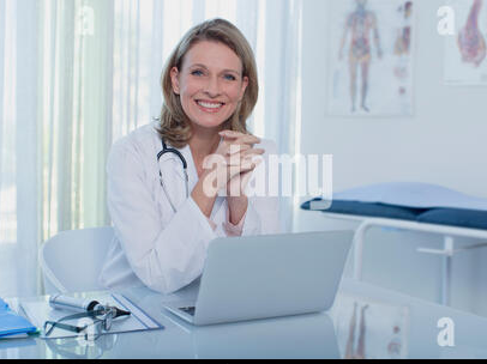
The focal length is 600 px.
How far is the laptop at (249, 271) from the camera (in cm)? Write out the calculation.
Edge pixels: (167, 306), (336, 293)
Actual span ≈ 24.7 cm
Span in the image = √((336 − 167)² + (306 − 293)²) = 169 px
Distance from the camera = focal length × actual span ÷ span in the image = 600 × 24.7 ÷ 169 = 87.7 cm
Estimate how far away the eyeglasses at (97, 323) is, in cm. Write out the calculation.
Edge pixels: (44, 337), (128, 311)
Actual span ≈ 12.2 cm
Span in the image = √((128 − 44)² + (337 − 311)²) = 88 px
Distance from the camera = focal length × actual span ÷ span in the image = 600 × 12.2 ÷ 88 = 83.2 cm
